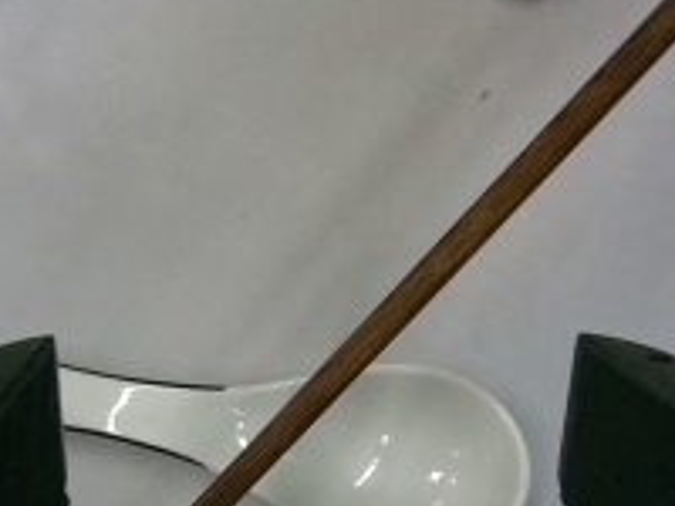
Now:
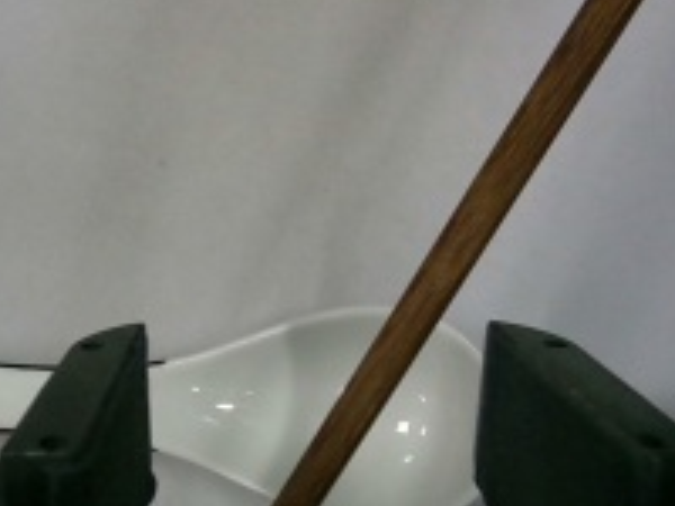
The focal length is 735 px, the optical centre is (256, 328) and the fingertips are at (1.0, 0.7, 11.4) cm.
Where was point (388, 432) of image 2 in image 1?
[418, 477]
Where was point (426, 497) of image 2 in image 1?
out of view
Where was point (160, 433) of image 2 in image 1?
[207, 451]
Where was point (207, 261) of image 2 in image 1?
[271, 306]
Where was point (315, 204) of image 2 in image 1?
[376, 271]
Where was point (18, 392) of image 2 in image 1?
[97, 399]
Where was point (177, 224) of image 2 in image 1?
[249, 270]
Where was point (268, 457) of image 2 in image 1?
[310, 489]
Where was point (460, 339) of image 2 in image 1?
[493, 403]
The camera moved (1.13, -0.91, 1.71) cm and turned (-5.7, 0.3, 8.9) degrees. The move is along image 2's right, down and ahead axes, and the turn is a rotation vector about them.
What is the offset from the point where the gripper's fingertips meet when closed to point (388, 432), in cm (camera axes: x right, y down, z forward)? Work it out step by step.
Match in image 1: (418, 477)
Lens distortion: small
Without the rotation = (418, 477) rotated by (5.7, -0.3, -8.9) degrees = (427, 376)
Disparity in y = 376 - 432 = -56 px
Pixels from centre = 376 - 328 = 48 px
Depth = (focal length × move down - pixels from centre × move ahead) / disparity = (735 × (-0.91) - 48 × 1.71) / (-56) = (-668.85 - 82.08) / (-56) = -750.93 / (-56) = 13.4 cm
Right of the camera = (x - centre x) × depth / focal length = (388 - 256) × 13.4 / 735 = 2.4 cm
Down from the camera = (y - centre y) × depth / focal length = (432 - 328) × 13.4 / 735 = 1.9 cm
Offset = (right, down, depth) - fingertips = (2.4, 1.9, 13.4) - (1.0, 0.7, 11.4) = (1.4, 1.2, 2.0) cm
Between the fingers? no
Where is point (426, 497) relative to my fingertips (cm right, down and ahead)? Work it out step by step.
Match in image 1: out of view, so can't triangulate
Depth by eye ≈ 13.3 cm
Right of the camera = (x - centre x) × depth / focal length = (426 - 256) × 13.3 / 735 = 3.1 cm
Down from the camera = (y - centre y) × depth / focal length = (497 - 328) × 13.3 / 735 = 3.1 cm
Offset = (right, down, depth) - fingertips = (3.1, 3.1, 13.3) - (1.0, 0.7, 11.4) = (2.1, 2.4, 1.9) cm
Between the fingers? no
